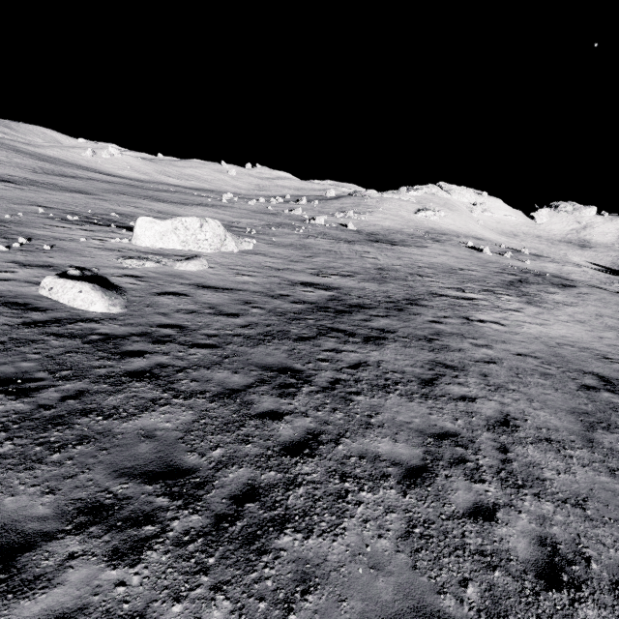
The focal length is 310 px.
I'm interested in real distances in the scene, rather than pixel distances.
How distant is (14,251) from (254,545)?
54.6ft

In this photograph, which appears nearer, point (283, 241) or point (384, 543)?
point (384, 543)

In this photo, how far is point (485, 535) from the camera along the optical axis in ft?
15.8

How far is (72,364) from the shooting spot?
23.3 feet

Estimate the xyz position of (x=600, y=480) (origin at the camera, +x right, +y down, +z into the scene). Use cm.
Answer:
(624, 367, 665)

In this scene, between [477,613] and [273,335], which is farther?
[273,335]

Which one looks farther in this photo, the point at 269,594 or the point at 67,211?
the point at 67,211

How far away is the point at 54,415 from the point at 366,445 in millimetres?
5804

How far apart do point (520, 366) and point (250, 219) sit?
3851cm

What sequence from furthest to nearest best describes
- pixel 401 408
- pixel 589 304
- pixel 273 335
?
pixel 589 304 > pixel 273 335 > pixel 401 408

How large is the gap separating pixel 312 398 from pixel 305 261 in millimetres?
18395

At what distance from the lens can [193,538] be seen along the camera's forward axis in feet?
13.1

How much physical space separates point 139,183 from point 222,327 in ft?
223

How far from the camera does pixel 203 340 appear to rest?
366 inches

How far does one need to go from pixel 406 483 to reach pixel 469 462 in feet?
5.79

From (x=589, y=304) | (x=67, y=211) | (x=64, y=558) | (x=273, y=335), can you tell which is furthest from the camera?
(x=589, y=304)

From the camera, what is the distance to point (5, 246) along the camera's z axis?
1416cm

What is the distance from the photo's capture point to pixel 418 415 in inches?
300

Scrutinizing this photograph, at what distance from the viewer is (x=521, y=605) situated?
395cm

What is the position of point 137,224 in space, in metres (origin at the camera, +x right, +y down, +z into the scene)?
(-10.13, -4.99, 18.27)

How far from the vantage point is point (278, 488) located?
4.91 metres

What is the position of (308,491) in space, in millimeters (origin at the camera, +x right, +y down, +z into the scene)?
(-23, 2918, 4953)

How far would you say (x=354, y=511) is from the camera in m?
4.78
